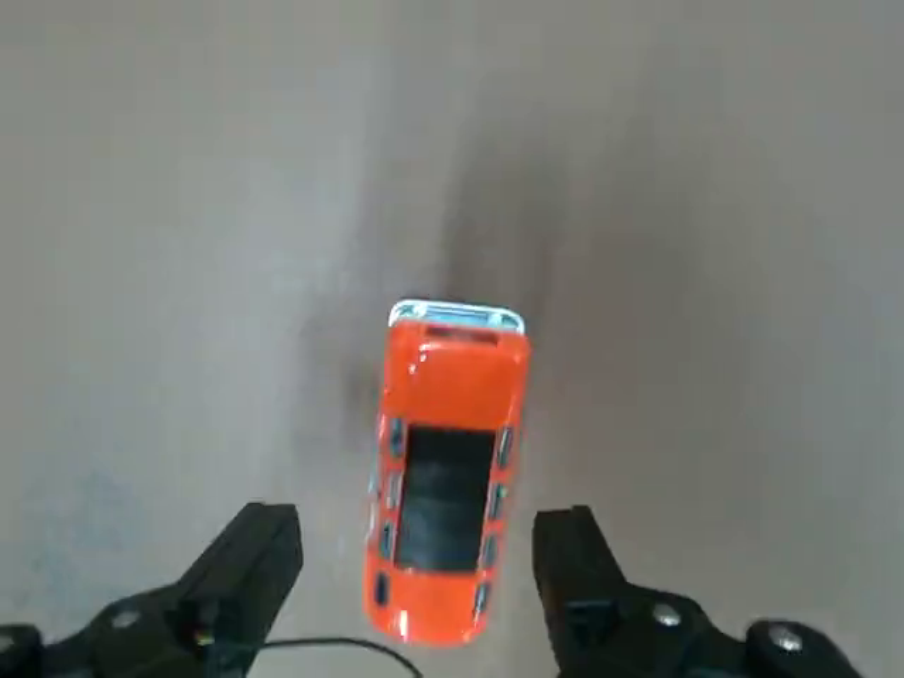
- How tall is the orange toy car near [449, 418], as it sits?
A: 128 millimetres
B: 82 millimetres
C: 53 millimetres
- C
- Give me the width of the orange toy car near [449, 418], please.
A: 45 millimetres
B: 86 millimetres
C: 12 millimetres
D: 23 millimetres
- A
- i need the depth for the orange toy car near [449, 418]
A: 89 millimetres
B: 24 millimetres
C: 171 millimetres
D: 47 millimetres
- C
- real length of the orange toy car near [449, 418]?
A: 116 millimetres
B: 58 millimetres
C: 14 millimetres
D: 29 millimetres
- A
